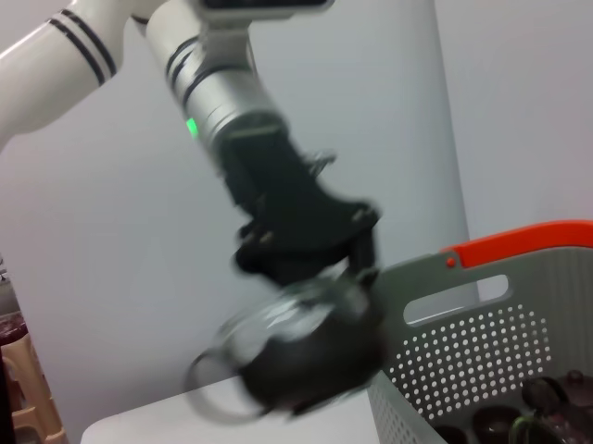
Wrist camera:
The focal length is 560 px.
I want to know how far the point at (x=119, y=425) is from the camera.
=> 728 mm
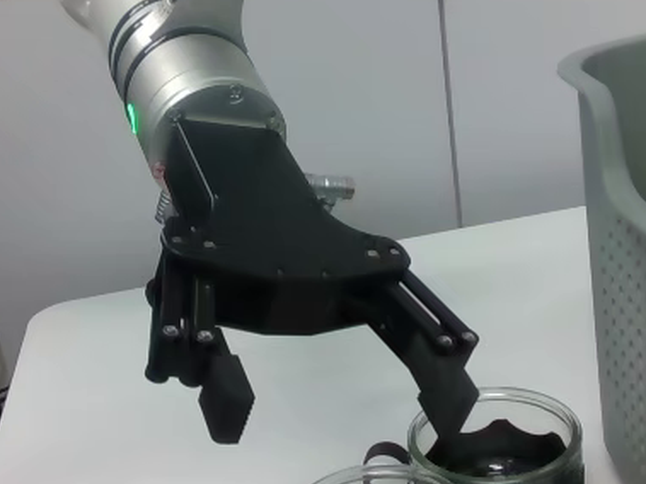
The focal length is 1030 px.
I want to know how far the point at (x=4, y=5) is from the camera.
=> 746 mm
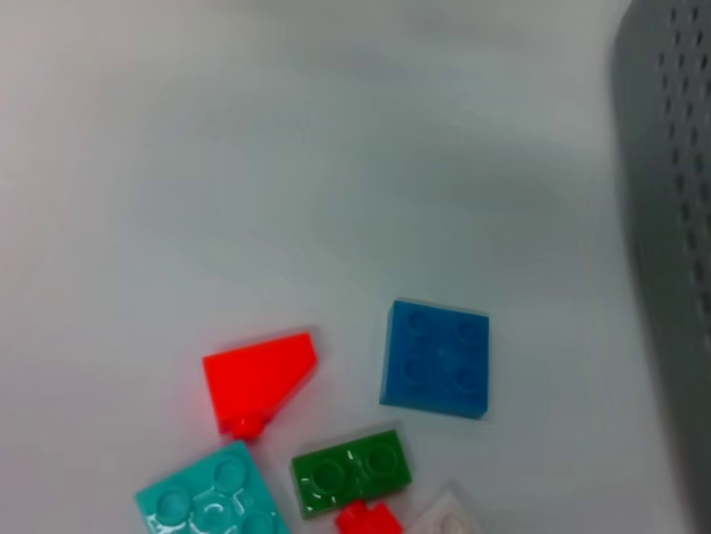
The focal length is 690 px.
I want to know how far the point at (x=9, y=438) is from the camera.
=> 186 mm
